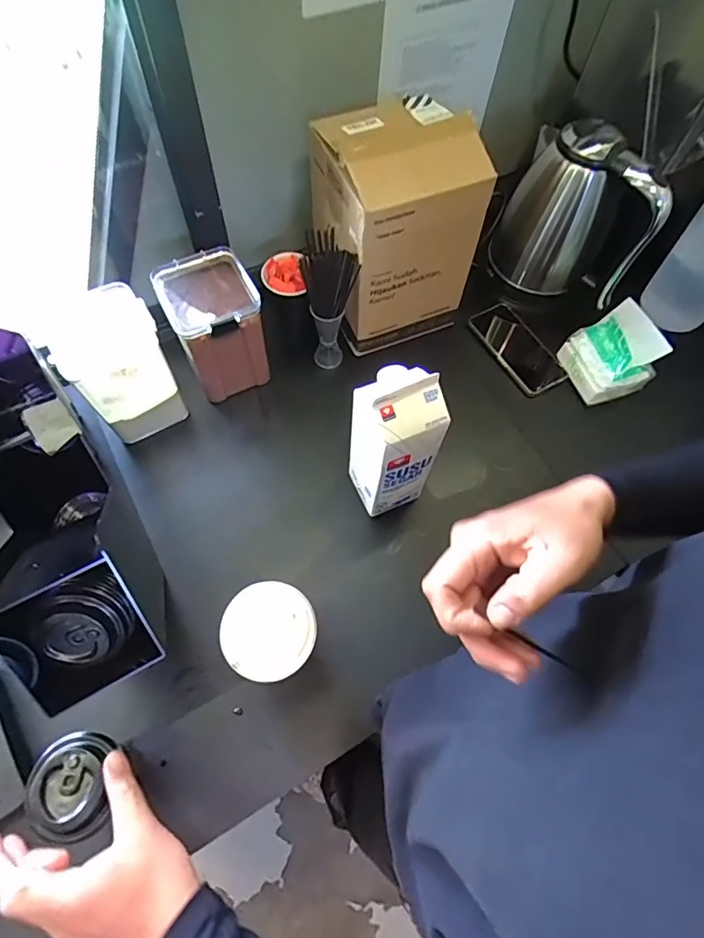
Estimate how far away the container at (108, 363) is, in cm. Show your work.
Edges: (79, 294), (146, 438)
Physical span ~ 20.2 cm
Span in pixels = sqrt((146 - 79)**2 + (438 - 294)**2) = 159 px
Focal length ~ 490 px
Distance = focal length * physical span / span in pixels = 490 * 20.2 / 159 = 62.3 cm
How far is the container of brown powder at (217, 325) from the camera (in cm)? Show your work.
Edges: (189, 257), (250, 389)
Physical span ~ 19.2 cm
Span in pixels = sqrt((250 - 189)**2 + (389 - 257)**2) = 145 px
Distance = focal length * physical span / span in pixels = 490 * 19.2 / 145 = 64.9 cm
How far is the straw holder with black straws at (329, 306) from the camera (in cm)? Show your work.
Edges: (330, 226), (325, 369)
Physical span ~ 19.0 cm
Span in pixels = sqrt((330 - 325)**2 + (369 - 226)**2) = 143 px
Distance = focal length * physical span / span in pixels = 490 * 19.0 / 143 = 65.1 cm
